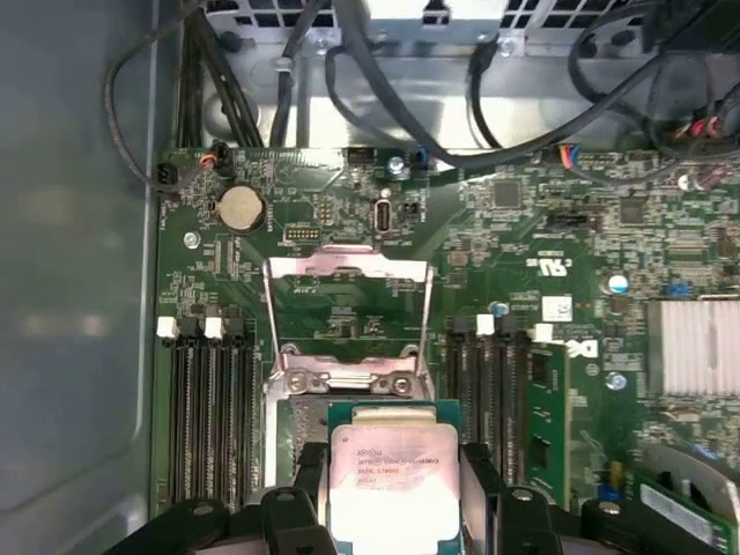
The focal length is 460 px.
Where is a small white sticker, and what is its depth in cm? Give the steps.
Pixel: (556, 306)
Opposite edges: (542, 309), (571, 309)
Apparent size = 571 - 542 = 29 px
Real size ≈ 1.3 cm
Distance from the camera = focal length × real size / apparent size = 460 × 1.3 / 29 = 20.6 cm
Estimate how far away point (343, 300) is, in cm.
21.1
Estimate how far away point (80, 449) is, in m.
0.162
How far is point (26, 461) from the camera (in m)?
0.137
